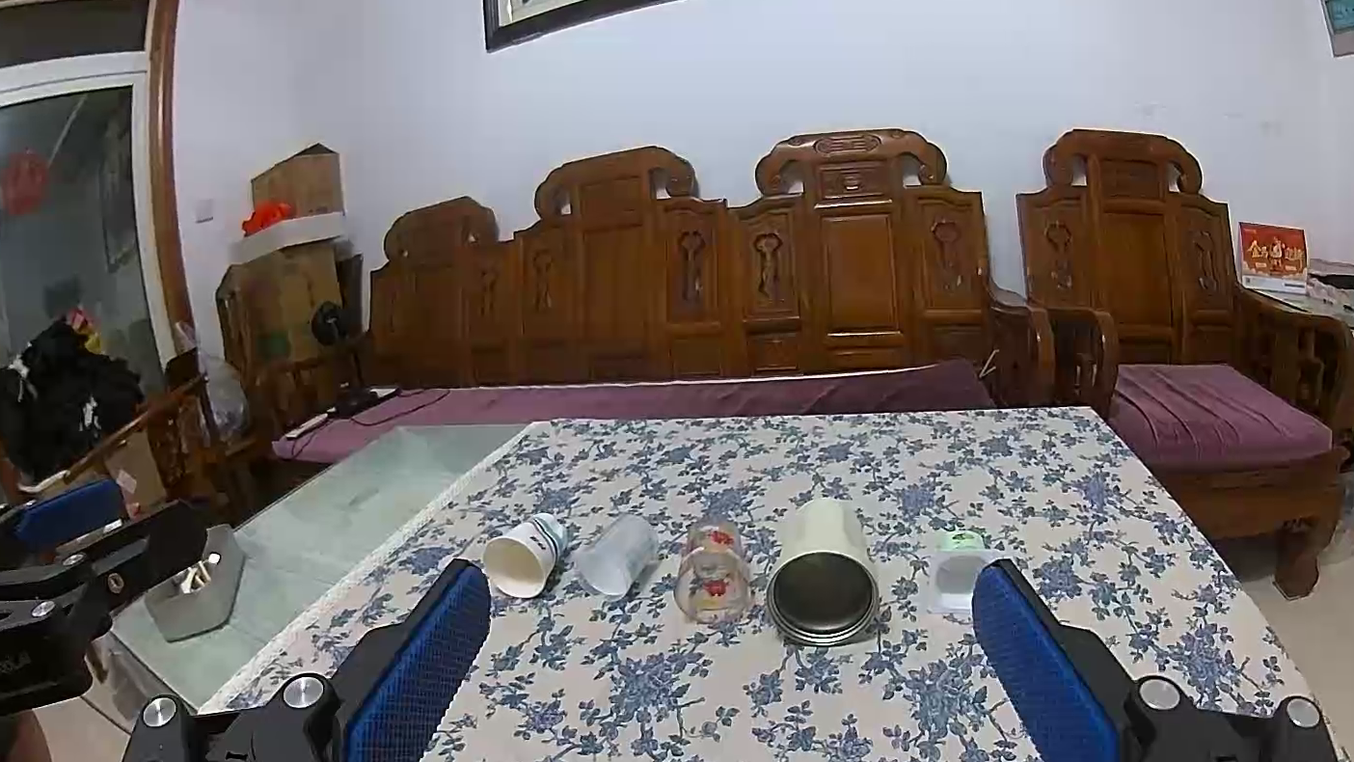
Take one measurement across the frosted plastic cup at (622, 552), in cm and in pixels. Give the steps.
Physical span ≈ 8.9 cm
Edges: (589, 586), (650, 525)
Apparent span = sqrt((650 - 589)^2 + (586 - 525)^2) = 86 px
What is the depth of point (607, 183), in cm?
170.3
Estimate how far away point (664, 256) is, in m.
1.692
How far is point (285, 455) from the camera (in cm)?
145.1
